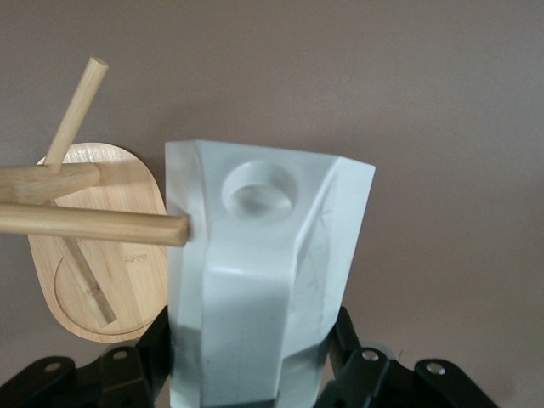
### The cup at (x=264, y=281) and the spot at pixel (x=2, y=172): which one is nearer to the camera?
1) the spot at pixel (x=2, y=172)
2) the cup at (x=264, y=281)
2) the cup at (x=264, y=281)

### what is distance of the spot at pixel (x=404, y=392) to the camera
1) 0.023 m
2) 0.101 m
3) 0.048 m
2) 0.101 m

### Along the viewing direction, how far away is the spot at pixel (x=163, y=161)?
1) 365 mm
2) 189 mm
1) 365 mm

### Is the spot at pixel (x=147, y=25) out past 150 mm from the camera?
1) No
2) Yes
2) Yes

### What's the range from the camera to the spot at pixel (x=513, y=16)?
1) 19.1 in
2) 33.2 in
1) 19.1 in

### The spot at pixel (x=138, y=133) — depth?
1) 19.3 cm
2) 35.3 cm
2) 35.3 cm

